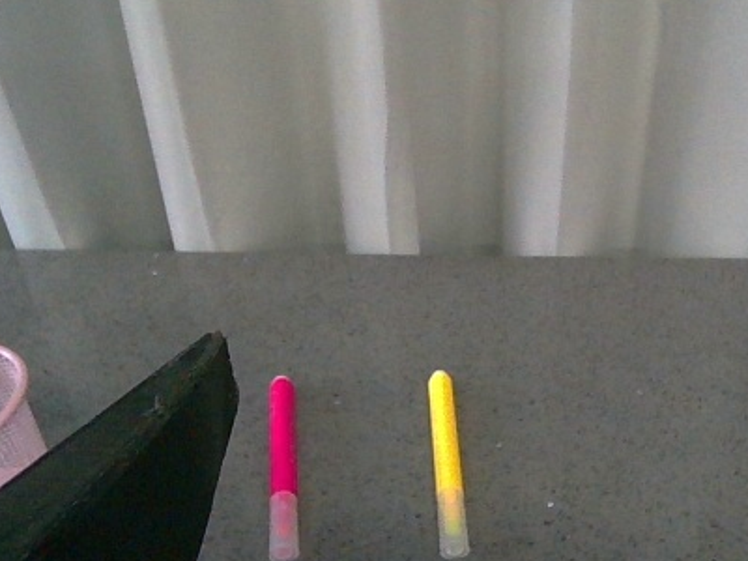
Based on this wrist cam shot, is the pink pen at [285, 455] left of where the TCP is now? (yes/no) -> Yes
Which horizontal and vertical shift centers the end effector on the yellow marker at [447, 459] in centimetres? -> Left 2.0 centimetres and down 28.9 centimetres
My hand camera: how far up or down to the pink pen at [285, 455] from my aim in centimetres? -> Down 28.9 centimetres
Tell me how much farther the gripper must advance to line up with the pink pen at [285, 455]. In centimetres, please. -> 23.0 centimetres
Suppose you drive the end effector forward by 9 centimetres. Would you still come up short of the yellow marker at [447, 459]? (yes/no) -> Yes
